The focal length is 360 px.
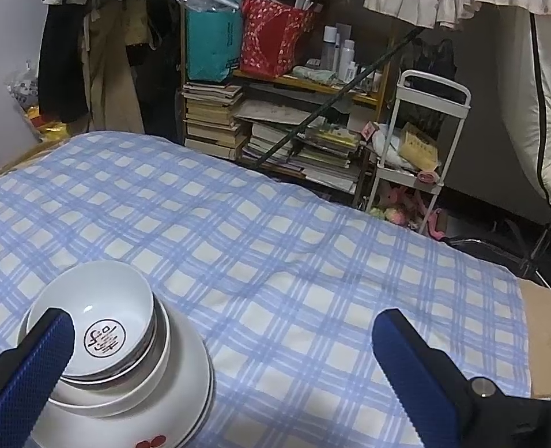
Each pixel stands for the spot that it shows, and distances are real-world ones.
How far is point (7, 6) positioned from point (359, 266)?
55.57 inches

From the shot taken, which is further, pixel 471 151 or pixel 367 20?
pixel 471 151

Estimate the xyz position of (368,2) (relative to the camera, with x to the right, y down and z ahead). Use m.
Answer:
(0.268, -0.579, 0.793)

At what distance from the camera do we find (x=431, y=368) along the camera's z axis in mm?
79

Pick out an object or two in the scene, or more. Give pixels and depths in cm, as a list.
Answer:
- bed (283, 242): 47.6 cm

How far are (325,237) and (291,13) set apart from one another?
30.57 inches

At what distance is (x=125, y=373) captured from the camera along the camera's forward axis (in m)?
0.221

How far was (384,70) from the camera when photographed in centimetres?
93.6

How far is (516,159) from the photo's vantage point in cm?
117.1

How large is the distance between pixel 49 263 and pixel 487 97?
1.412m

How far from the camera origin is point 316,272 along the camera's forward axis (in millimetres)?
431

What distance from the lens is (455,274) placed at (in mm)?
462

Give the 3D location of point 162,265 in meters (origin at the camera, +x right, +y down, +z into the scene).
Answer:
(-0.131, 0.050, 0.402)

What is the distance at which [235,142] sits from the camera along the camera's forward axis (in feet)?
4.033

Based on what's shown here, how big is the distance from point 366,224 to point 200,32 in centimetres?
82.4

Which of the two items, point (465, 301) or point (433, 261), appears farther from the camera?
point (433, 261)

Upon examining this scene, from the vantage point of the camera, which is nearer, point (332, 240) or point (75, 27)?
point (332, 240)

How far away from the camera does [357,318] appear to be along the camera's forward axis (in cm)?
38.6
